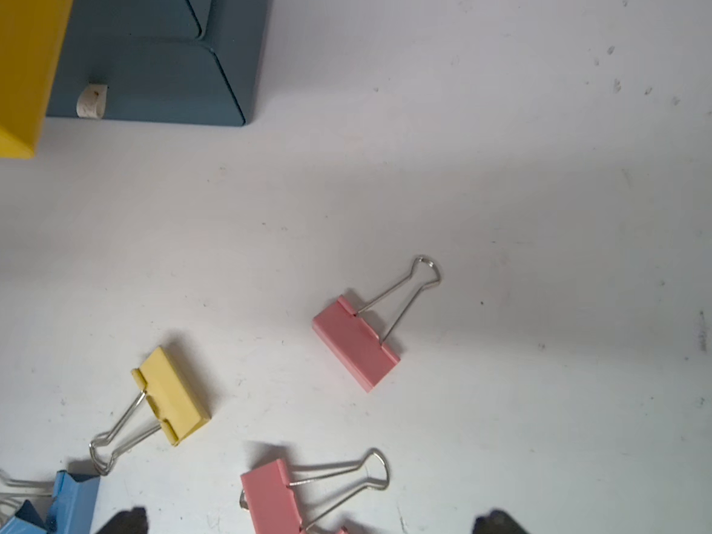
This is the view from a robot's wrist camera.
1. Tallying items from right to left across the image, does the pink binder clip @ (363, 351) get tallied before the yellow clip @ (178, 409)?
Yes
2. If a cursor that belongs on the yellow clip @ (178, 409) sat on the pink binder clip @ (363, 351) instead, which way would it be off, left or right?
Right
